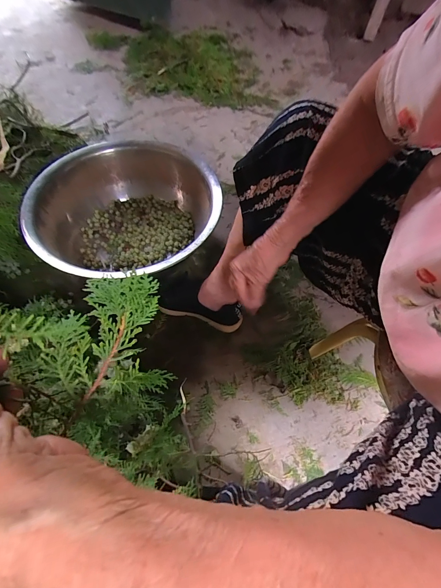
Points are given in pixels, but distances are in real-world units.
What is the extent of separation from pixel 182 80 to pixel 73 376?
1400mm

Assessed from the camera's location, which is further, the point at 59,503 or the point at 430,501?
the point at 430,501

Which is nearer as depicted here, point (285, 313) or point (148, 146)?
point (285, 313)

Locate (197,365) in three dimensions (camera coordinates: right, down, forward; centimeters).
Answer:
(-5.1, 15.7, 63.6)

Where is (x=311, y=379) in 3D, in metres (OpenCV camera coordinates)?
(0.196, 0.183, 0.624)

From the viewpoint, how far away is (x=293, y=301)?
28.79 inches

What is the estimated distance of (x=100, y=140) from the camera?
1.029m

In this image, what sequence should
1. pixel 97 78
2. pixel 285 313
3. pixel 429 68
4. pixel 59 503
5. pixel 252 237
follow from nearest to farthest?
1. pixel 59 503
2. pixel 429 68
3. pixel 252 237
4. pixel 285 313
5. pixel 97 78

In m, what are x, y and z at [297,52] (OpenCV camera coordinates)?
(0.403, -1.260, 1.513)

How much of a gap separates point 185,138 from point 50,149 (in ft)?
1.491

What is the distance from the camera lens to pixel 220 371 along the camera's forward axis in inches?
25.12

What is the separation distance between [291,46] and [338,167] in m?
1.711

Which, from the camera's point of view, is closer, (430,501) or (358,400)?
(430,501)

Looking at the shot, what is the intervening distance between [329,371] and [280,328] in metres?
0.141

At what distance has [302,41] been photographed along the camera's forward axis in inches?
61.18

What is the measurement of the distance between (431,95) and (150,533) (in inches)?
12.22

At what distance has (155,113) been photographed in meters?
1.093

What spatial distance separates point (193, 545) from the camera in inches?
3.75

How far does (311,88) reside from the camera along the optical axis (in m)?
1.314

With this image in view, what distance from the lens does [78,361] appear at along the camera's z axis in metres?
0.164

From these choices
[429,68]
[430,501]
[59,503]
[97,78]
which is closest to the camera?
[59,503]

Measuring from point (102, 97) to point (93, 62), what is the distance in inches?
11.82

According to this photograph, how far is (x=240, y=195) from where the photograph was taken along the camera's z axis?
485mm
